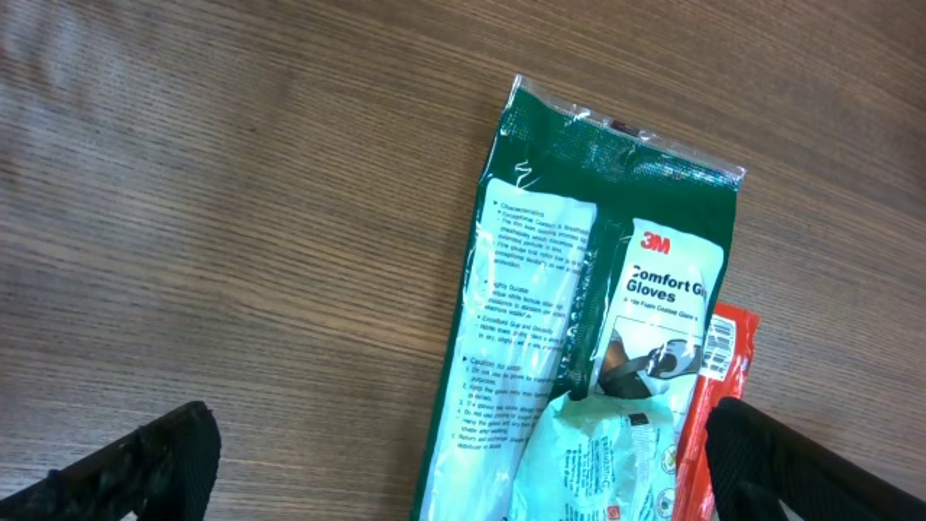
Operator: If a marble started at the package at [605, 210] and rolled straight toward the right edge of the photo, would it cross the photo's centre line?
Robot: no
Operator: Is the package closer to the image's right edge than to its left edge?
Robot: yes
